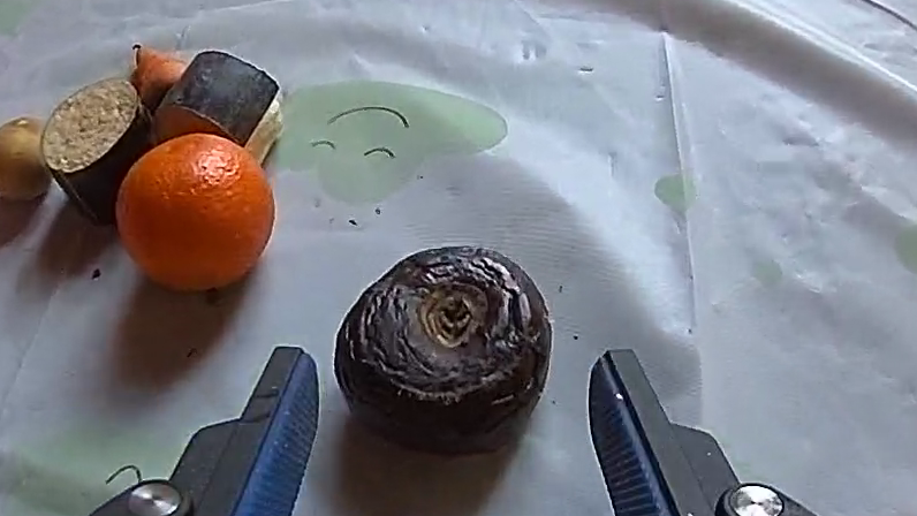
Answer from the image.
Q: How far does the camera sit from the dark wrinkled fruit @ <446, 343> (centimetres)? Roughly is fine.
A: 13
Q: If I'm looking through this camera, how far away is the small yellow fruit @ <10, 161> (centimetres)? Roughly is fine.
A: 19
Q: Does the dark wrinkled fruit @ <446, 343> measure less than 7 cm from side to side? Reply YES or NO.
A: YES
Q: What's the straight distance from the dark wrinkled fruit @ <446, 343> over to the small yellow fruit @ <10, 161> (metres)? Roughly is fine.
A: 0.15
